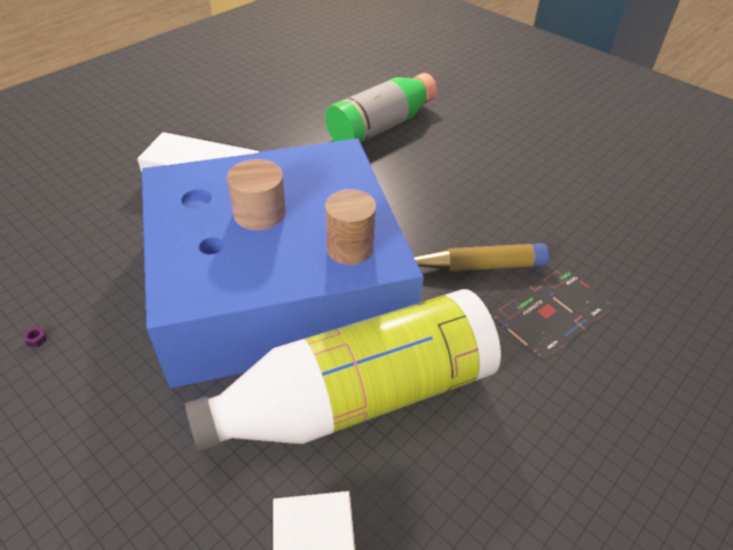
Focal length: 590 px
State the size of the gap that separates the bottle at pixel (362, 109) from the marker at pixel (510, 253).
16.2 cm
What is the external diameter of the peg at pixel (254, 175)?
3.8 cm
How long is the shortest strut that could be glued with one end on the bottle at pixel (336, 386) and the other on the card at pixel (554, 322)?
3.7 cm
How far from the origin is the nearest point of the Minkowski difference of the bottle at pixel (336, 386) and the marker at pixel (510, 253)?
5.6 cm
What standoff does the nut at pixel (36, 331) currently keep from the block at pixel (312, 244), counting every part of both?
8.2 cm
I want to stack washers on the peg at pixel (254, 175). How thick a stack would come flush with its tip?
3.3 cm
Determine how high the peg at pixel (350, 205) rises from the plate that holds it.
3.8 cm
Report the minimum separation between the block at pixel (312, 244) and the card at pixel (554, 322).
6.3 cm
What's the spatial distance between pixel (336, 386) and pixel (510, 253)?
20.5 cm
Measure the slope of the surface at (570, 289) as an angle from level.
0°
